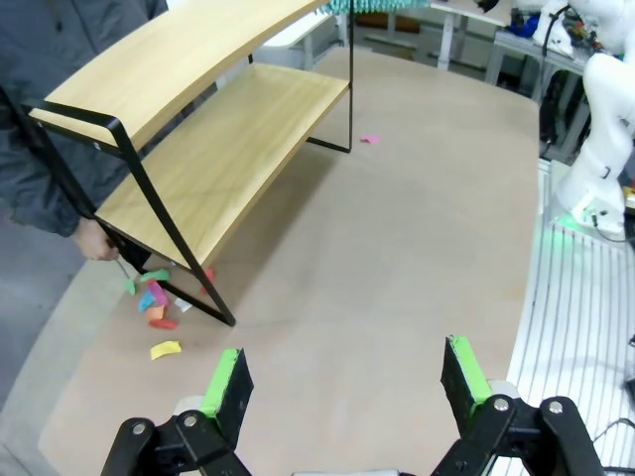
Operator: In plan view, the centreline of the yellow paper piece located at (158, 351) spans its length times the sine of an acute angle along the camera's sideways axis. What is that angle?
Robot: 75 deg.
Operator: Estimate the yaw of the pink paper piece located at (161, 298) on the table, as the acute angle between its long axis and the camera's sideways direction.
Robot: 54 deg.
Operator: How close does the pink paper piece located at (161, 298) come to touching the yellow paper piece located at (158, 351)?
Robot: 63 mm.
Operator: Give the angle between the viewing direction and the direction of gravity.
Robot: 35 deg.
